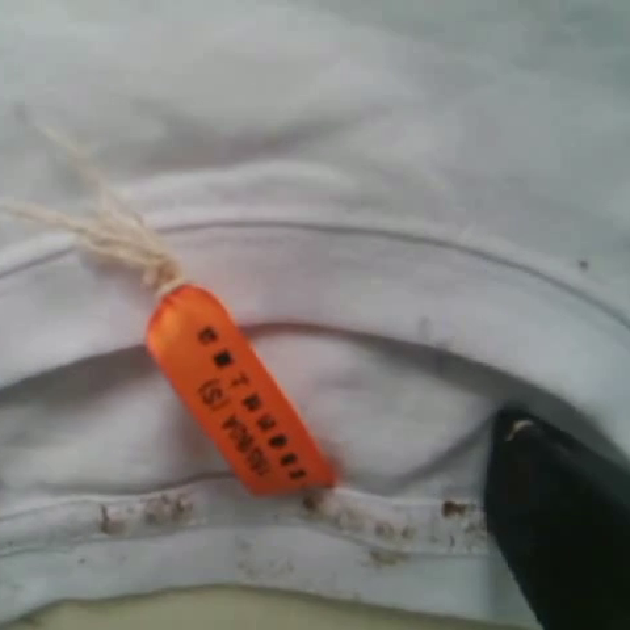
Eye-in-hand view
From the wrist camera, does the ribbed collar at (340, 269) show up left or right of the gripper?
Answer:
For alignment with the ribbed collar at (340, 269), the direction of travel is right.
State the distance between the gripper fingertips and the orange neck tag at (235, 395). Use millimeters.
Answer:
Measured from the fingertips, the orange neck tag at (235, 395) is 25 mm away.
